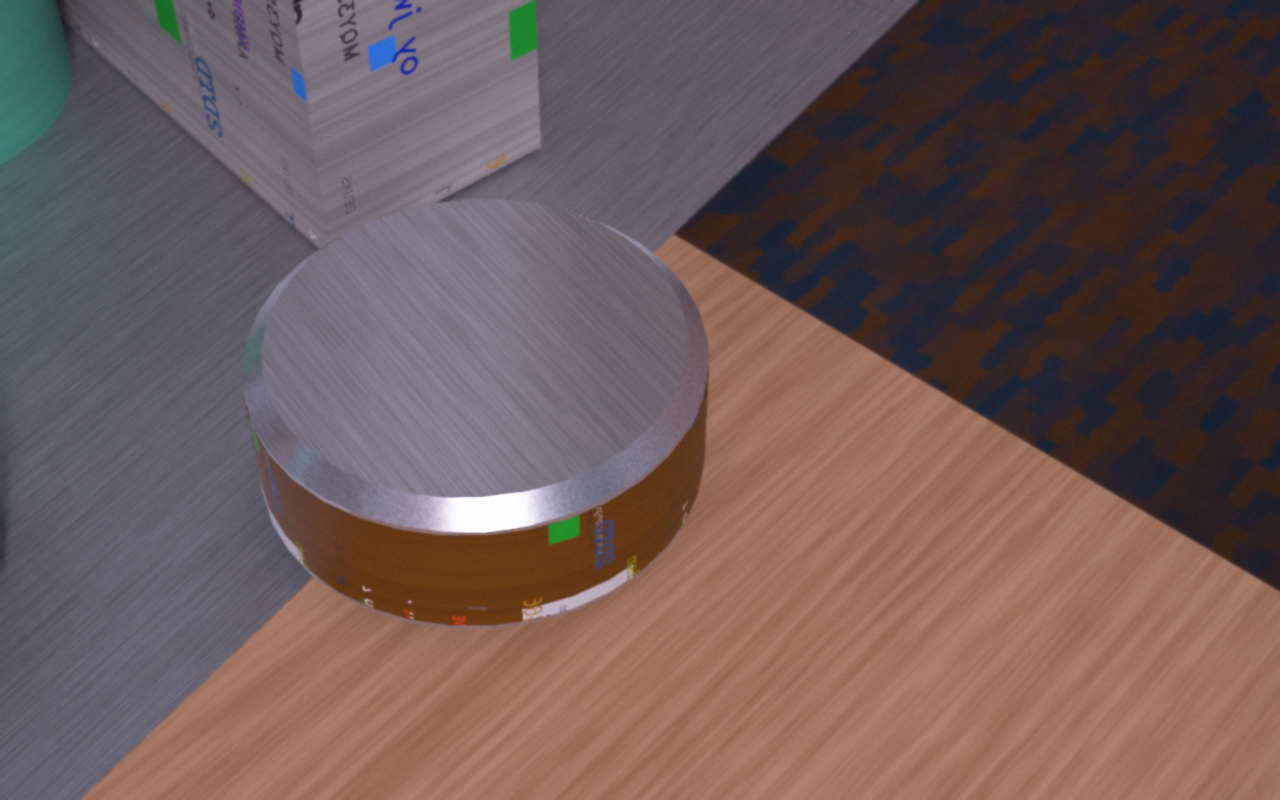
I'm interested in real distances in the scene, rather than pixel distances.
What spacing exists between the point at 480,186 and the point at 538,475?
4.86 inches

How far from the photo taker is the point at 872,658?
0.345 meters

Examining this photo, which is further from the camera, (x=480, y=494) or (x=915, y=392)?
(x=915, y=392)

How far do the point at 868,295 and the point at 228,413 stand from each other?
129.7 centimetres

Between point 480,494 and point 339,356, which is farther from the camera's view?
point 339,356

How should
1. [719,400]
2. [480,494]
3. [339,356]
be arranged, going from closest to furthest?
[480,494] → [339,356] → [719,400]

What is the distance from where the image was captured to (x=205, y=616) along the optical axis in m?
0.350

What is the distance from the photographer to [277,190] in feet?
1.376

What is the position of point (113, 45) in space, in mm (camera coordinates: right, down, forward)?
(-124, -83, 455)

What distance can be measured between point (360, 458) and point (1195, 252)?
4.813 feet

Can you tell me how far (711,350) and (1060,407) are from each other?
47.44 inches

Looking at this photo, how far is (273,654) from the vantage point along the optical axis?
0.345 meters

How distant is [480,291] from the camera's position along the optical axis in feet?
1.176

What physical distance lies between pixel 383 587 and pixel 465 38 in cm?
12.7

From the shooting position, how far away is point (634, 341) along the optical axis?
0.350 metres

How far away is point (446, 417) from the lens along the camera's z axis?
0.336 m

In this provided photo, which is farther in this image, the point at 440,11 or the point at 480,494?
the point at 440,11

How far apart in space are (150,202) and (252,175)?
0.078ft

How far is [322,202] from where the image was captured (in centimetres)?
40.4

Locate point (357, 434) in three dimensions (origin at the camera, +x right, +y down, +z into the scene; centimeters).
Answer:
(-4.9, 0.6, 33.3)

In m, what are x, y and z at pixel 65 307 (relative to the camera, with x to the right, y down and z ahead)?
(-0.121, -0.019, 0.405)

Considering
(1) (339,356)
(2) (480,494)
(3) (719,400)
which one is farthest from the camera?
(3) (719,400)

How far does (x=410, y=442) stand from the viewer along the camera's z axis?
1.090ft
